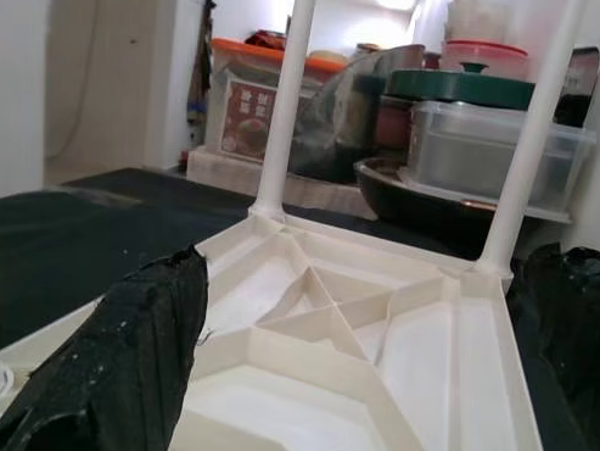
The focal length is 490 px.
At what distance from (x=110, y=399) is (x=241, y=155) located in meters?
1.183

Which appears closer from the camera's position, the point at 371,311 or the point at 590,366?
the point at 590,366

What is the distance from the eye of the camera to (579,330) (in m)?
0.082

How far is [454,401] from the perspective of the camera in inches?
14.33

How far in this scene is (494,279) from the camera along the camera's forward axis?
61.5 cm

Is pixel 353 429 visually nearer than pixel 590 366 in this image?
No

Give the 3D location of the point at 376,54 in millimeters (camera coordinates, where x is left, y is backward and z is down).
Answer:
(-186, -1179, -414)

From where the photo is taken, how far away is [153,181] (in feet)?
3.021

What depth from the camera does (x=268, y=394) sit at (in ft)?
1.164

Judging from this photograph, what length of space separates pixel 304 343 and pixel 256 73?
36.26 inches

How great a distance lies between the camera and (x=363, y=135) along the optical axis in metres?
1.197

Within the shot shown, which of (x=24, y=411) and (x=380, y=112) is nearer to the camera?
(x=24, y=411)

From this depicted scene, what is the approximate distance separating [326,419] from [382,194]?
0.604 meters

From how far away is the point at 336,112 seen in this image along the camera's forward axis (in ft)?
3.788

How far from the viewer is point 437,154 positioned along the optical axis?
0.822 meters

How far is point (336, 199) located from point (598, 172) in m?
0.577

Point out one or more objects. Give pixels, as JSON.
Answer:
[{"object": "ribbed underside", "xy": [336, 341]}]

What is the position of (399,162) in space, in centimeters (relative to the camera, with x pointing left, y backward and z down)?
(-22.6, -110.6, -14.2)
